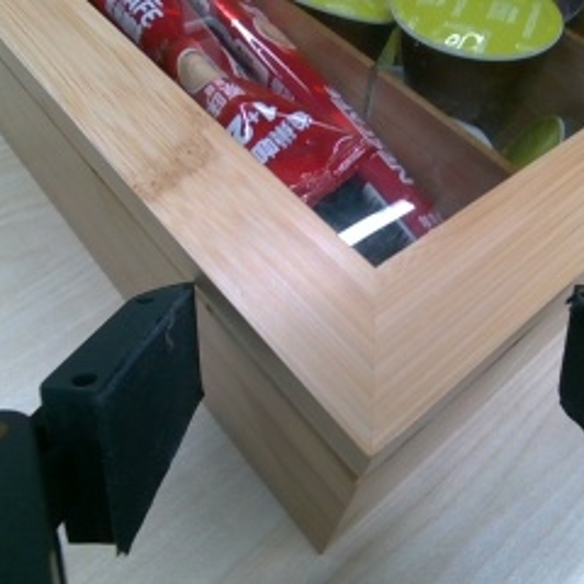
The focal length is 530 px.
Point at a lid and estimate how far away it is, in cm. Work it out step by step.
Pixel: (495, 30)
Opposite edges: (405, 30), (560, 30)
Size in the image = 560 − 405 = 155 px
Physical size ≈ 4.7 cm
Depth = focal length × physical size ÷ size in the image = 530 × 4.7 ÷ 155 = 16.1 cm
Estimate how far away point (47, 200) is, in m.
0.206
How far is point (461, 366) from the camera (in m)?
0.084
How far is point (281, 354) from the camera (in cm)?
8.2
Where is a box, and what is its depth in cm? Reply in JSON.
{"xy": [351, 346], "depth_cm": 8.4}
